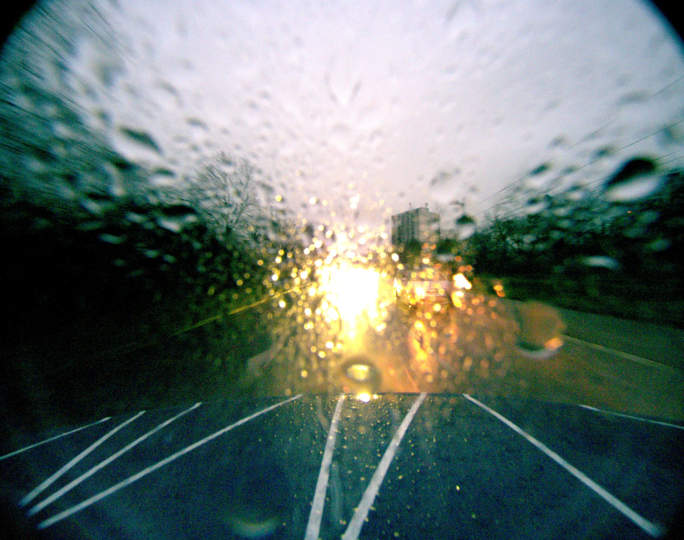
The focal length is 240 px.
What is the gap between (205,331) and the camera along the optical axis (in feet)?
23.5

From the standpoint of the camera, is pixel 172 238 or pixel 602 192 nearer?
pixel 172 238

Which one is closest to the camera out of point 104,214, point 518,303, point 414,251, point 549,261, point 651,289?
point 518,303

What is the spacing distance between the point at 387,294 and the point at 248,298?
8.25 m

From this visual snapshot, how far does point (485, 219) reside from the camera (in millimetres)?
33520

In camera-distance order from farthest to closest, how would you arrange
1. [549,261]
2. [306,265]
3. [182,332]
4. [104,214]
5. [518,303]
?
[306,265] → [549,261] → [104,214] → [518,303] → [182,332]

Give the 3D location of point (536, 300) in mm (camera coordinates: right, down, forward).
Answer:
(8047, 1174, 10015)

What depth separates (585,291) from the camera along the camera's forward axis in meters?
13.8

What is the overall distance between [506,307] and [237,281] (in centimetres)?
1610

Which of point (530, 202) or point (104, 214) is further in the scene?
point (104, 214)

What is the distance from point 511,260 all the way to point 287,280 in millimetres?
48356

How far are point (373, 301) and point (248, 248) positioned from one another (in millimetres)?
19294

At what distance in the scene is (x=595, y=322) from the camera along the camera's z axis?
689 centimetres

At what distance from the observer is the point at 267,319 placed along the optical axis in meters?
8.61

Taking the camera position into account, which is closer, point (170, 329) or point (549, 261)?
point (170, 329)

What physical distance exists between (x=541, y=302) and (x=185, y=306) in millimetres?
14685

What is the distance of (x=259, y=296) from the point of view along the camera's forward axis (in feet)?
49.3

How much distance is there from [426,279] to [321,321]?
14.9ft

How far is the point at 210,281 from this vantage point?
16485mm

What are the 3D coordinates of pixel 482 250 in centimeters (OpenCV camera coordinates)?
(3390, -531, 5864)

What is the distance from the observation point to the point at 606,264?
106ft

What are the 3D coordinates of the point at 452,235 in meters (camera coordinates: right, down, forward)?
(19.17, -6.46, 42.04)

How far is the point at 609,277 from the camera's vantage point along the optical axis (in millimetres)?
28565
